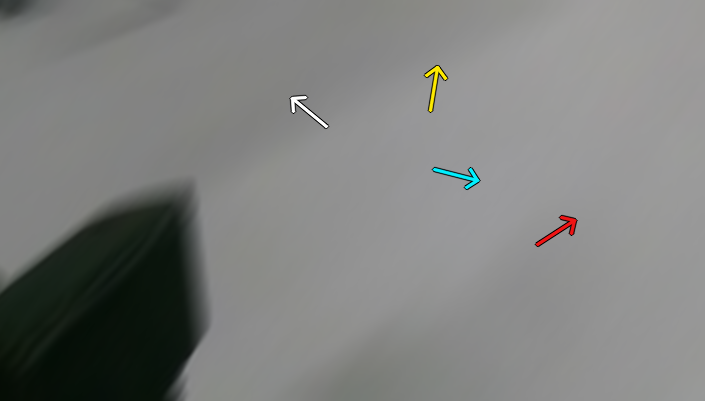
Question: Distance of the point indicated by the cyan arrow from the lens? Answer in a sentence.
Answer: Its depth is about 16.9 centimetres.

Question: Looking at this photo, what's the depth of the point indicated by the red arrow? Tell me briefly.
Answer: 16.2 centimetres from the camera.

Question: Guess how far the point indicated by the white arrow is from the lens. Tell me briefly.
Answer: Estimated at 18.5 centimetres.

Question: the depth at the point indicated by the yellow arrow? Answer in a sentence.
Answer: It's 19.1 centimetres away.

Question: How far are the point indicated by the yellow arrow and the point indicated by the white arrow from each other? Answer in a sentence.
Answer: It comes to 4.2 centimetres.

